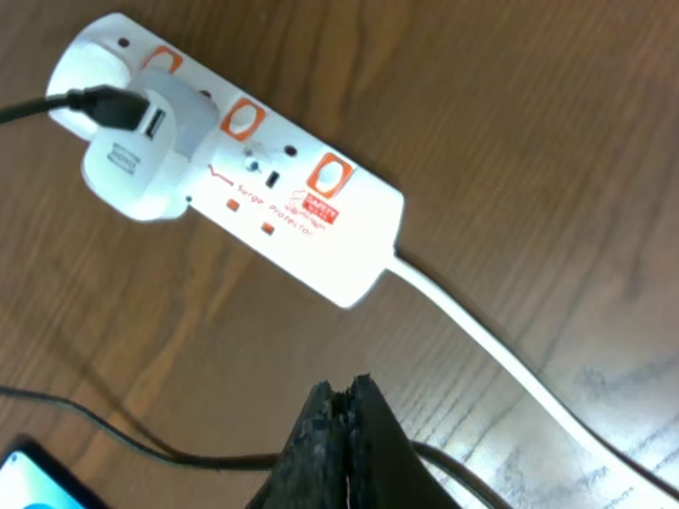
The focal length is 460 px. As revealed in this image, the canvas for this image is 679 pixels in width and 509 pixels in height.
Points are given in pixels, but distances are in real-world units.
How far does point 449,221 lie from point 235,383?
0.503 ft

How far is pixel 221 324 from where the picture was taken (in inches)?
10.49

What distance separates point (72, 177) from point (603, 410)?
327 mm

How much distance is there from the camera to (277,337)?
26.3 centimetres

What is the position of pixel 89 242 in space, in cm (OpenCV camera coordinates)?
(-15.1, -0.7, 27.3)

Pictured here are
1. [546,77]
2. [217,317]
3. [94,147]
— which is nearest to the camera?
[94,147]

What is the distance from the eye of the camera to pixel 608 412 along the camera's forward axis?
0.242 meters

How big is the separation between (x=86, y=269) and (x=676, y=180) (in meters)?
0.329

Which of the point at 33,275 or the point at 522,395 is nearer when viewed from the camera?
the point at 522,395

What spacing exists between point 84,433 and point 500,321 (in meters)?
0.260

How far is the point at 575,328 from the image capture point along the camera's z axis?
0.242m

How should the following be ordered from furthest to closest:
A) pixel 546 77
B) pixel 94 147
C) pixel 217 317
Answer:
pixel 217 317 → pixel 546 77 → pixel 94 147

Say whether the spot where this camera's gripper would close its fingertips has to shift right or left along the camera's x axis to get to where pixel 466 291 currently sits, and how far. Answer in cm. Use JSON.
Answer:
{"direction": "right", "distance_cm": 7.0}

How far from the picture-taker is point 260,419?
0.876ft

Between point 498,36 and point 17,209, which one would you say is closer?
point 498,36

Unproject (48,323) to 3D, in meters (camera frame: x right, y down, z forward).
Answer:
(-0.181, 0.043, 0.281)

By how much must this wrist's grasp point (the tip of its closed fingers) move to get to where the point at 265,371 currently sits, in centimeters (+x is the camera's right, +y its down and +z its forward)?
(-4.1, 3.3, 17.0)

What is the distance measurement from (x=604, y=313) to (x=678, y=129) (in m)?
0.099

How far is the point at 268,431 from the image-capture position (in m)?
0.267

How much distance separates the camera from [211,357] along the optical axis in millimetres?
268

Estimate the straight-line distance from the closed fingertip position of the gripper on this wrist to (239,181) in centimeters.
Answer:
16.4

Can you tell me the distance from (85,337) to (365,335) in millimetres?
172

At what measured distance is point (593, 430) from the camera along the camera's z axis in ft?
0.797

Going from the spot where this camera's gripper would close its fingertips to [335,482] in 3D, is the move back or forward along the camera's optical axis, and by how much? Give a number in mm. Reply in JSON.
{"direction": "back", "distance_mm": 31}

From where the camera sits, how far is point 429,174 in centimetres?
24.6

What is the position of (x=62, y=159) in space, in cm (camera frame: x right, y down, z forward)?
(-16.7, -5.8, 27.2)

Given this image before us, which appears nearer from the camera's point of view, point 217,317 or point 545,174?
point 545,174
